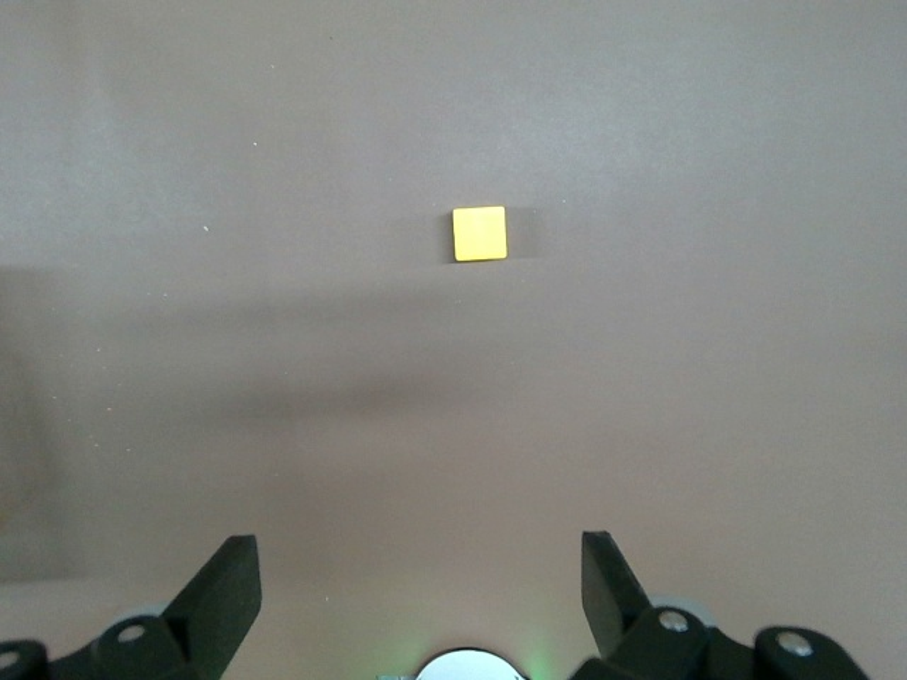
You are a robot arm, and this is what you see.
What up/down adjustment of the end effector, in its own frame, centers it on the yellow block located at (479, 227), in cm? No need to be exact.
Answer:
Up: 13 centimetres
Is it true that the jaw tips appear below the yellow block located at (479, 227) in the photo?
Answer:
Yes
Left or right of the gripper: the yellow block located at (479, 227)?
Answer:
Right
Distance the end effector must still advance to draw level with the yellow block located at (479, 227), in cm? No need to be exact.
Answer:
38 centimetres
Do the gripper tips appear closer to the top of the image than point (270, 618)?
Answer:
Yes
